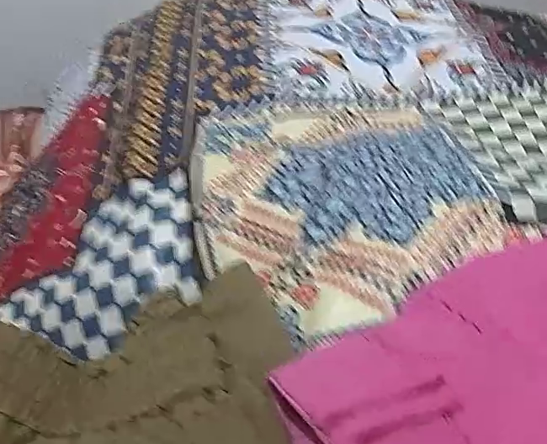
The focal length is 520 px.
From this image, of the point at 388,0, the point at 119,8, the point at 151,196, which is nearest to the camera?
the point at 151,196

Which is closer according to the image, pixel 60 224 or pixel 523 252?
pixel 523 252

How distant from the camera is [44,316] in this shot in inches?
12.54

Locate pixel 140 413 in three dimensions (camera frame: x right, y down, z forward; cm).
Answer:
(-6.3, 8.2, 21.8)

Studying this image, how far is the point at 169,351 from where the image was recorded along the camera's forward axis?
0.234 m

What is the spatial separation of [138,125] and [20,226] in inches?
5.00

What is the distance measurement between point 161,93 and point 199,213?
0.526 feet

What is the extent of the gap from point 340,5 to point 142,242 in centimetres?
35.1

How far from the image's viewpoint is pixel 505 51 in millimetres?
447

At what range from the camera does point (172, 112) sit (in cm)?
41.4

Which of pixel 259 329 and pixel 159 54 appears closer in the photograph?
pixel 259 329

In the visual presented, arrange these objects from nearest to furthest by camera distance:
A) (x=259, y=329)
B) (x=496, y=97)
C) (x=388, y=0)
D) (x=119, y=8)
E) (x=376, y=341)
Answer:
(x=376, y=341)
(x=259, y=329)
(x=496, y=97)
(x=388, y=0)
(x=119, y=8)

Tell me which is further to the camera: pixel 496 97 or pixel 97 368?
pixel 496 97

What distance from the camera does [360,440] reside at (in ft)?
0.498

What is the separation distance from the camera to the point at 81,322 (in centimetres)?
31.1

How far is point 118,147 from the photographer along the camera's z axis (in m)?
0.406

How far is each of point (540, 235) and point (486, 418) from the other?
0.127 meters

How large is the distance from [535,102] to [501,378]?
305mm

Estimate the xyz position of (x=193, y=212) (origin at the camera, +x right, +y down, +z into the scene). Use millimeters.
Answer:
(-51, -7, 328)

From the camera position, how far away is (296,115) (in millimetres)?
399

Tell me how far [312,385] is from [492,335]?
73 mm

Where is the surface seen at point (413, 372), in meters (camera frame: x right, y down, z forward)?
(0.050, 0.053, 0.175)

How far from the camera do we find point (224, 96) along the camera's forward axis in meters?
0.427
